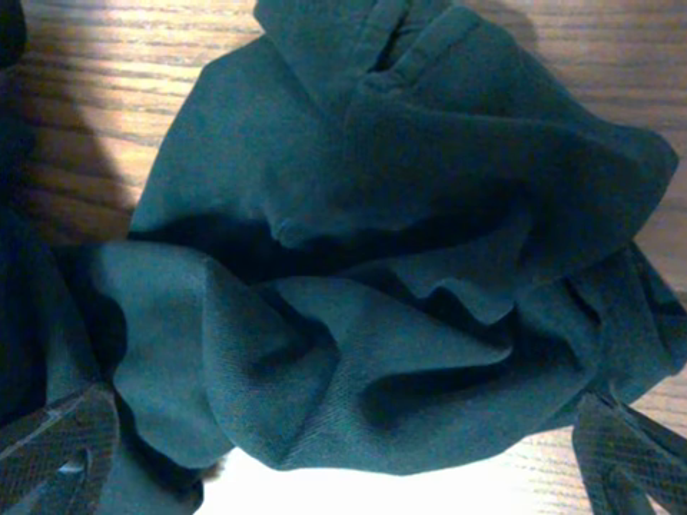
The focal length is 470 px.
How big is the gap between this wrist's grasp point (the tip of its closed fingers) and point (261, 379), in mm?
40

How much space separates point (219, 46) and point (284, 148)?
0.064 metres

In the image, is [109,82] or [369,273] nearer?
[369,273]

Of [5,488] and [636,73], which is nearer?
[5,488]

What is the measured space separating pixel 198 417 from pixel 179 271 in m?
0.049

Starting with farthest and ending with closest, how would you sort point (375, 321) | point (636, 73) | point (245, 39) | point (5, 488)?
point (245, 39) > point (636, 73) > point (375, 321) > point (5, 488)

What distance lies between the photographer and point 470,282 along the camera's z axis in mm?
133

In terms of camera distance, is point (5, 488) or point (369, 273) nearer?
point (5, 488)

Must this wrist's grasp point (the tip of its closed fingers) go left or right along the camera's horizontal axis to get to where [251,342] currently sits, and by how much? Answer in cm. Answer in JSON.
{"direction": "left", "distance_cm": 2.6}

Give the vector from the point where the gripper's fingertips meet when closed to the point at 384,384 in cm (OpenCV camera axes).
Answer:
(1.1, 0.2, 3.8)

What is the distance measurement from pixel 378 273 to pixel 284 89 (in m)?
0.069

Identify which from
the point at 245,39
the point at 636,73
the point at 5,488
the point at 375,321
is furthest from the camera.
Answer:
the point at 245,39

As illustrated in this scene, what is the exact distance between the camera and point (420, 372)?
0.449 feet

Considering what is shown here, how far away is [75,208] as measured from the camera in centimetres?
20.1

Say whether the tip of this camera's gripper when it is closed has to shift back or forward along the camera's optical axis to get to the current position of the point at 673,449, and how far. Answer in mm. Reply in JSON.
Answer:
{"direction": "back", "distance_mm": 26}

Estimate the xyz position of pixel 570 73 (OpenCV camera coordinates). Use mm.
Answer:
(79, -64, 160)

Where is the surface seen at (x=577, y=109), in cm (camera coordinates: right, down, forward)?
(6.9, -4.4, 13.6)

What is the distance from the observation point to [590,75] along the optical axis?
0.521ft

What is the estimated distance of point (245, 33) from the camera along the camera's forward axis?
0.600 ft

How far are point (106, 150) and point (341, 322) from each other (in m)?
0.134

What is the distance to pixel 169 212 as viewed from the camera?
0.172m

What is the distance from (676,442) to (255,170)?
0.440ft

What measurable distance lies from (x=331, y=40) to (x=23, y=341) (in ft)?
0.484

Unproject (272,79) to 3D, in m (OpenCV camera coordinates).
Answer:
(-0.024, -0.060, 0.155)

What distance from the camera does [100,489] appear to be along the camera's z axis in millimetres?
91

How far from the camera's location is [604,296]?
14.3cm

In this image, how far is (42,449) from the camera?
0.243 ft
